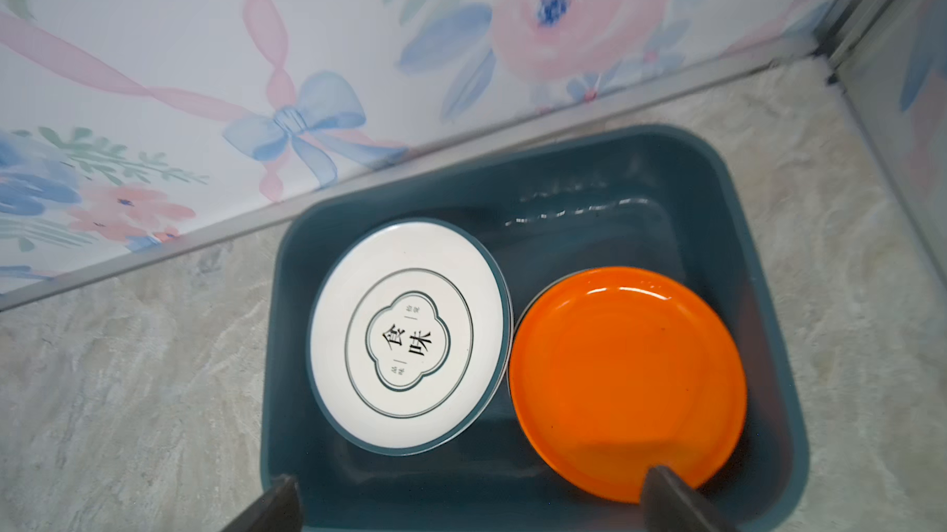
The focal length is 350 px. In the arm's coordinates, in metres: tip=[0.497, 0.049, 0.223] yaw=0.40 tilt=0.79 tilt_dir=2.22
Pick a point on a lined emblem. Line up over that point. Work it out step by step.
Lined emblem: pixel (406, 342)
Spot straight below the gripper: (531, 446)
Gap right in the image ≈ -0.105 m
Gap up in the image ≈ 0.076 m
Image right, in the arm's axes = (cos(yaw), sin(yaw)) = (cos(0.40), sin(0.40)) = (0.921, 0.389)
Image up, in the arm's axes = (-sin(yaw), cos(yaw)) = (-0.389, 0.921)
Move = gap right × image right + gap up × image up = -0.105 × (0.921, 0.389) + 0.076 × (-0.389, 0.921) = (-0.126, 0.029) m
New position = tip + move = (0.497, 0.049) + (-0.126, 0.029) = (0.371, 0.078) m
Length of the move = √((-0.126)² + 0.029²) = 0.129 m
Already lined up (within 0.02 m)? 0.129 ≥ 0.02, so no
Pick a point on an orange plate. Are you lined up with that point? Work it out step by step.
Orange plate: pixel (625, 381)
Spot straight below the gripper: (531, 446)
Gap right in the image ≈ 0.069 m
Gap up in the image ≈ 0.042 m
Image right, in the arm's axes = (cos(yaw), sin(yaw)) = (cos(0.40), sin(0.40)) = (0.921, 0.389)
Image up, in the arm's axes = (-sin(yaw), cos(yaw)) = (-0.389, 0.921)
Move = gap right × image right + gap up × image up = 0.069 × (0.921, 0.389) + 0.042 × (-0.389, 0.921) = (0.047, 0.066) m
New position = tip + move = (0.497, 0.049) + (0.047, 0.066) = (0.544, 0.115) m
Length of the move = √(0.047² + 0.066²) = 0.081 m
Lined up (within 0.02 m)? 0.081 ≥ 0.02, so no
